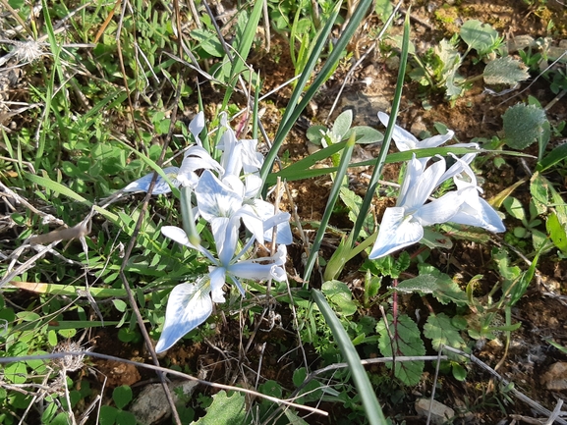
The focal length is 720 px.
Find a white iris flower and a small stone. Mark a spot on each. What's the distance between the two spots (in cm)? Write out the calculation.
White iris flower: pixel (433, 211), depth ≈ 27.8 cm
Small stone: pixel (158, 401), depth ≈ 30.8 cm
Offset in the image plane ≈ 13.7 cm
Depth offset = 30.8 - 27.8 = 3.0 cm
Distance = √(offset in the image plane² + depth offset²) = √(13.7² + 3.0²) = 14.0 cm
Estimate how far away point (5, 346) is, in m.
0.308
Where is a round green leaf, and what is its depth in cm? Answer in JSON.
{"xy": [523, 125], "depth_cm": 37.8}
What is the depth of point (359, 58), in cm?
42.1
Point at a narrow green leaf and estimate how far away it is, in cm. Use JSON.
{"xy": [386, 135], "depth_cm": 27.6}
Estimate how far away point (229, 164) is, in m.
0.283
